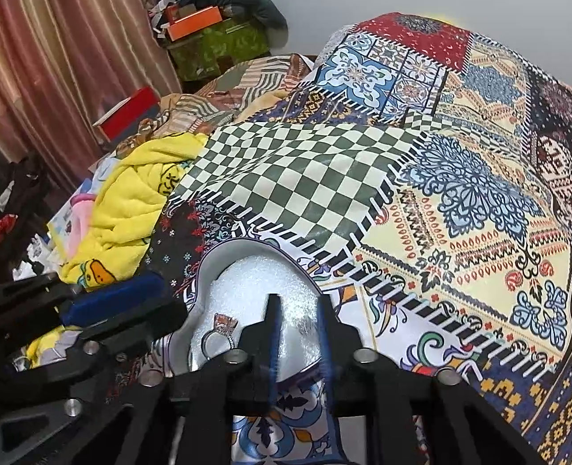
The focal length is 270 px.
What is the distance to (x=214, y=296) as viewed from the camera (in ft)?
0.543

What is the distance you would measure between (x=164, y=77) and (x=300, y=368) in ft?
5.941

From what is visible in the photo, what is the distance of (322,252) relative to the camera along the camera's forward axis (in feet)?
0.627

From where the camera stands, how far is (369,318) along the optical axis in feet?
0.528

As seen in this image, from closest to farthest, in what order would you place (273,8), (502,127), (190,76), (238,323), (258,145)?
(238,323)
(258,145)
(502,127)
(273,8)
(190,76)

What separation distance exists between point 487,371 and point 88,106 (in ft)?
6.143

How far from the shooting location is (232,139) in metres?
0.326

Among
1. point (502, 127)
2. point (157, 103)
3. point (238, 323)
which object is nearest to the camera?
point (238, 323)

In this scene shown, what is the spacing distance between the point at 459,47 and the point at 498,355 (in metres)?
0.590

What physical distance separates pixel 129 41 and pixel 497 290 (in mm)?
1897

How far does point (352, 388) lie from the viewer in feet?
0.222

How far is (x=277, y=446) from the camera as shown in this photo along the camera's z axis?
0.123 metres

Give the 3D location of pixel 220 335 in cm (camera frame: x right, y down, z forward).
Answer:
(-3.8, 5.9, 14.8)

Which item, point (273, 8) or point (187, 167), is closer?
point (187, 167)

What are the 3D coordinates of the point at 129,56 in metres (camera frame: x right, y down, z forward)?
(-0.951, -1.063, 1.201)

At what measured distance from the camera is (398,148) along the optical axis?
0.214 m

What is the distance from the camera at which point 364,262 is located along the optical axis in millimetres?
176

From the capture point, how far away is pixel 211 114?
742mm

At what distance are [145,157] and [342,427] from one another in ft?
1.481

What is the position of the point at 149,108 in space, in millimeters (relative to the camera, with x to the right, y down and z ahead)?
(-573, -518, 963)

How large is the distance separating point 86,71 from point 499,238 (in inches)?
73.33

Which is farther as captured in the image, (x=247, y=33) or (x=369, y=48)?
(x=247, y=33)

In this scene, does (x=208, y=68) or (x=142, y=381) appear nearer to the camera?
(x=142, y=381)
